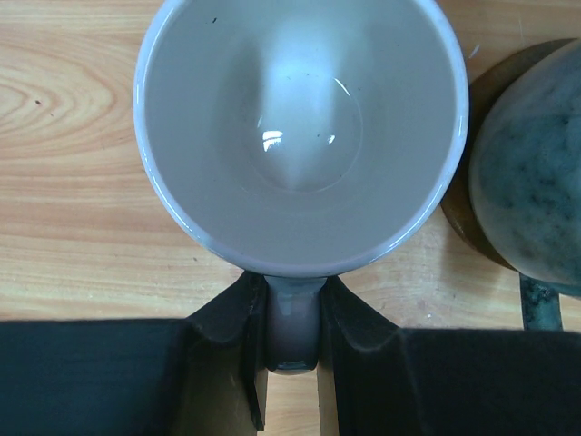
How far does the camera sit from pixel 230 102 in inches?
4.92

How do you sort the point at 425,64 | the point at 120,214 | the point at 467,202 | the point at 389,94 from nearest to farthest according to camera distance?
the point at 425,64 → the point at 389,94 → the point at 467,202 → the point at 120,214

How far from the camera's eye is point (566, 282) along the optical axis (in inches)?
4.36

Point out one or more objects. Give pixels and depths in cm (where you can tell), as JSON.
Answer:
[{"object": "brown coaster", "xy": [465, 195]}, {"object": "grey cup", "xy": [536, 173], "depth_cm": 10.3}, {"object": "pale cup", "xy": [300, 127], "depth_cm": 14.2}]

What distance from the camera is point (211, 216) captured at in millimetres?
94

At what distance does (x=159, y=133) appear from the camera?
0.090 m

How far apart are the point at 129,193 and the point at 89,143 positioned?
0.110 ft

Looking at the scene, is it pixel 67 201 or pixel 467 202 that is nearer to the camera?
pixel 467 202

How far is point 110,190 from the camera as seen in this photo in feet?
0.626

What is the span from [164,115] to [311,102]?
66 millimetres

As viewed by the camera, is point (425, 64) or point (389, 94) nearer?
point (425, 64)

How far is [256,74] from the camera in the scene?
12.8 centimetres

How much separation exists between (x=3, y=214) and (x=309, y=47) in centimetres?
19.3

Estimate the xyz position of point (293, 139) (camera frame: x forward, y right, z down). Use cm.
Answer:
(14.3, -0.1, -3.3)

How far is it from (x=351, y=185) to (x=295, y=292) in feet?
0.143

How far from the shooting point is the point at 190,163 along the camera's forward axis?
10.1 centimetres

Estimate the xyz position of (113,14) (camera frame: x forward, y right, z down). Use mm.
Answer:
(178, -93, -105)

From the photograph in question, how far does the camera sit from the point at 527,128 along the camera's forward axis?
0.108m
